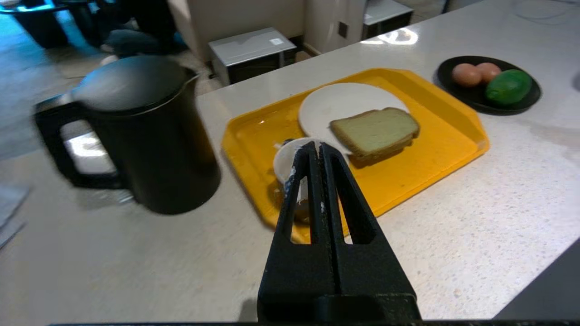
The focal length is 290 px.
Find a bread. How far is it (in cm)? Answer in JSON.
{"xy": [375, 132], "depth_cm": 47.5}
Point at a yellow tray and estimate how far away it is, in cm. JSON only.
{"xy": [451, 141], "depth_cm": 50.8}
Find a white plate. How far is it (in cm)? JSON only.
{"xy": [343, 100], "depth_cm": 55.8}
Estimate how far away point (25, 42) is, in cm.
242.6
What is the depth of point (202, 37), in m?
1.861
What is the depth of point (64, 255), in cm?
37.6
